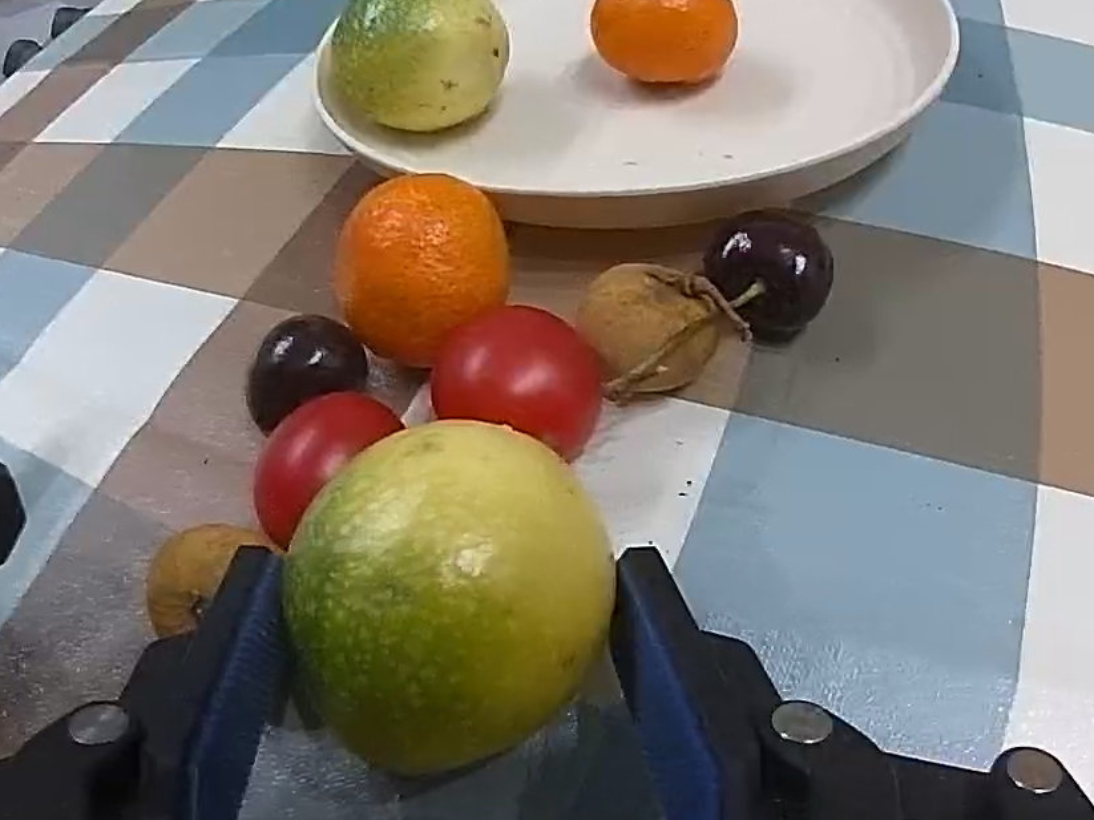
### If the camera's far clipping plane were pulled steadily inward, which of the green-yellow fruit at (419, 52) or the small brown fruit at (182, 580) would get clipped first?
The green-yellow fruit

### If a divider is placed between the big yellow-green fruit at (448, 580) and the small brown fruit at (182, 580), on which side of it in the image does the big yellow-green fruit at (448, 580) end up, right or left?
Right

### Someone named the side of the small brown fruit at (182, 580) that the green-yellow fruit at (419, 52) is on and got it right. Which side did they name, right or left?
Right

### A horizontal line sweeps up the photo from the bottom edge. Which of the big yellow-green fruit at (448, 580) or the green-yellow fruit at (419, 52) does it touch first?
The big yellow-green fruit

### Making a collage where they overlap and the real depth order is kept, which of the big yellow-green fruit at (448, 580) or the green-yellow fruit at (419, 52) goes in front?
The big yellow-green fruit

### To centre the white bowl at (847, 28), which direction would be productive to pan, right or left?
Right

